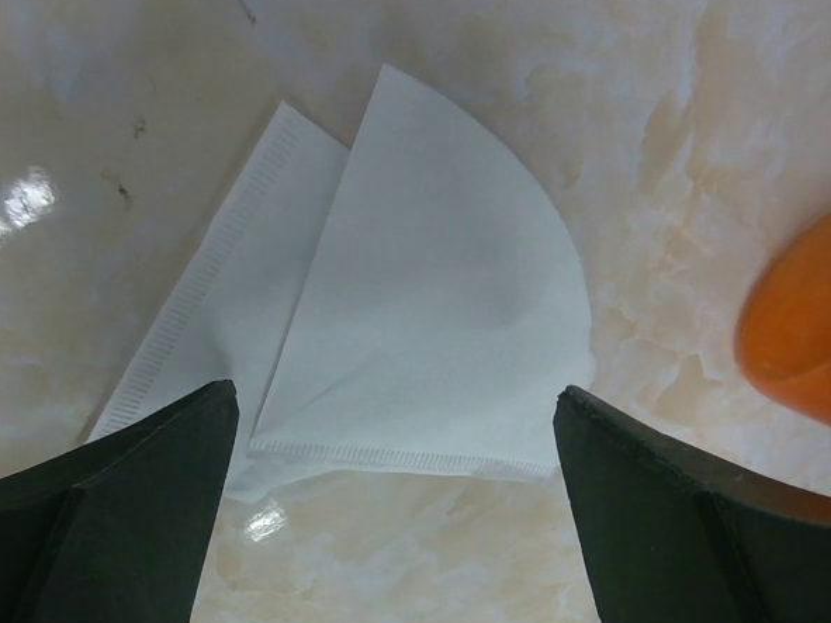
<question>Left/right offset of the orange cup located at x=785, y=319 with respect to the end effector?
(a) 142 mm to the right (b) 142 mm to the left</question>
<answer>(a)</answer>
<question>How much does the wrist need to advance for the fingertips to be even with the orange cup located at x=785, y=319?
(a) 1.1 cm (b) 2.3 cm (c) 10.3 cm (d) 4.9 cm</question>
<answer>(d)</answer>
